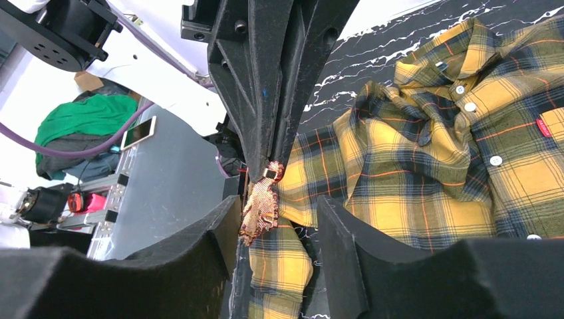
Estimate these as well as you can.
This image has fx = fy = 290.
the white snap at pixel (x=496, y=159) L/R of the fingertips	Right.
gripper tip distance to the plaid garment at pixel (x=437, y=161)	29.4 centimeters.
fingers to the white snap at pixel (x=496, y=159) forward along the approach axis	14.2 centimeters.
